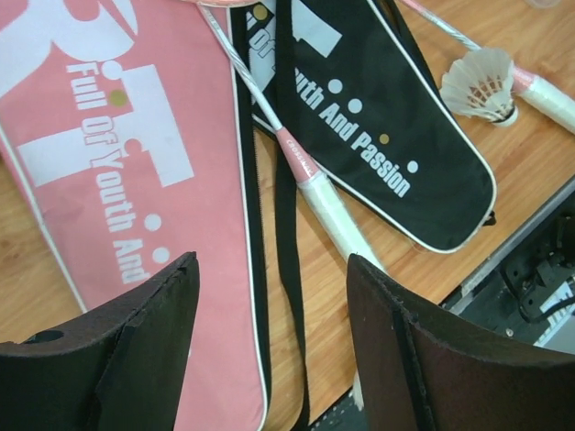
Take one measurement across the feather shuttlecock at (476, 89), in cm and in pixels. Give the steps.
Actual size ≈ 6.2 cm
Opposite edges: (474, 50), (479, 116)
Apparent size = √((479 − 474)² + (116 − 50)²) = 66 px
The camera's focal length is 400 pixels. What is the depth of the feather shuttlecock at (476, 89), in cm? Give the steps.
Distance = focal length × actual size ÷ apparent size = 400 × 6.2 ÷ 66 = 37.6 cm
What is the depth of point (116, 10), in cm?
26.4
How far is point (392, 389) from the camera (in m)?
0.092
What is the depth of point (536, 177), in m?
0.440
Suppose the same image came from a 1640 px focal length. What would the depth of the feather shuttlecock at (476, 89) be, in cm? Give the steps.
Distance = focal length × actual size ÷ apparent size = 1640 × 6.2 ÷ 66 = 154.1 cm
